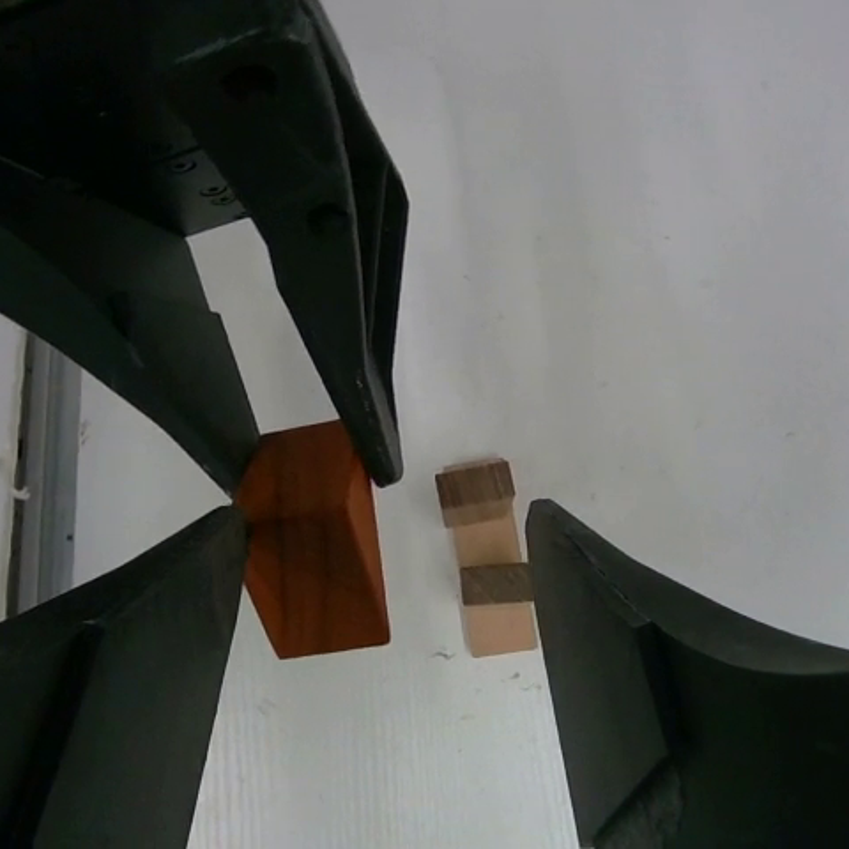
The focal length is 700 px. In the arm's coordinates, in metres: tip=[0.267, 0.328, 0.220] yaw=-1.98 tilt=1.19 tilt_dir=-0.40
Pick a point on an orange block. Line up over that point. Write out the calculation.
Orange block: pixel (313, 573)
Where the gripper would land: (414, 597)
Gap right in the image ≈ -0.018 m
Gap up in the image ≈ -0.010 m, ignoring height (the point only appears above the landing spot because of the viewpoint)
Image right, in the arm's axes = (cos(yaw), sin(yaw)) = (cos(-1.98), sin(-1.98)) = (-0.398, -0.917)
Image up, in the arm's axes = (-sin(yaw), cos(yaw)) = (0.917, -0.398)
Move = gap right × image right + gap up × image up = -0.018 × (-0.398, -0.917) + (-0.010) × (0.917, -0.398) = (-0.002, 0.020) m
New position = tip + move = (0.267, 0.328) + (-0.002, 0.020) = (0.265, 0.348) m
Distance to move = √((-0.002)² + 0.020²) = 0.02010 m
Already lined up (within 0.02 m)? 0.02010 ≥ 0.02, so no
